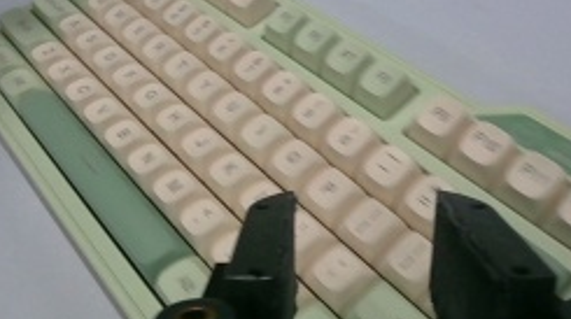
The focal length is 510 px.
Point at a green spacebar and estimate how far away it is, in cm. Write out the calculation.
Position in the image: (147, 240)
Endpoints: (82, 194), (117, 166)
Span in pixels = √((117 - 82)² + (194 - 166)²) = 45 px
Physical span ≈ 1.6 cm
Depth = focal length · physical span / span in pixels = 510 · 1.6 / 45 = 18.1 cm
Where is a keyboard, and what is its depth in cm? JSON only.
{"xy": [178, 94], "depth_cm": 21.8}
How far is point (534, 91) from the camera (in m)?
0.23
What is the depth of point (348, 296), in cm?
15.2
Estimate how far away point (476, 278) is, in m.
0.08
